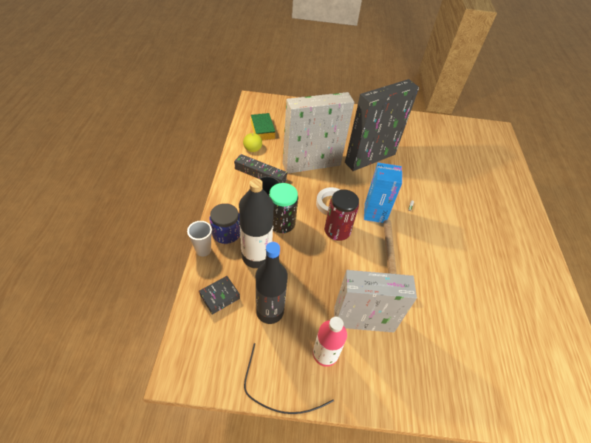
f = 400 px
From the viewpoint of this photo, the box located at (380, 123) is 1.31 metres away.
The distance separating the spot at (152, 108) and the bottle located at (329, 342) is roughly 2.21 metres.
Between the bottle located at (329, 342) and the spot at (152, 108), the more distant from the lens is the spot at (152, 108).
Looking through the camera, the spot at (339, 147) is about 1.37 metres away.
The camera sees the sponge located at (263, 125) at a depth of 1.50 metres.
